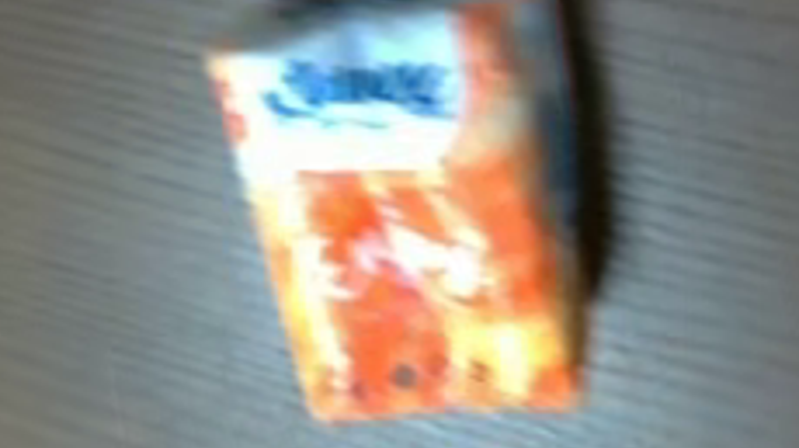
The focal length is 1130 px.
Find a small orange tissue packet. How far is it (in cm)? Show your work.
Pixel: (390, 85)
Opposite edges: (254, 221), (574, 177)
Span in the image = √((574 - 254)² + (221 - 177)²) = 323 px
Physical span ≈ 5.2 cm
Depth = focal length · physical span / span in the image = 1130 · 5.2 / 323 = 18.2 cm
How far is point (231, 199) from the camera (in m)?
0.226
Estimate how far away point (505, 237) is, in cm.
17.7
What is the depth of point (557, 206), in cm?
18.1
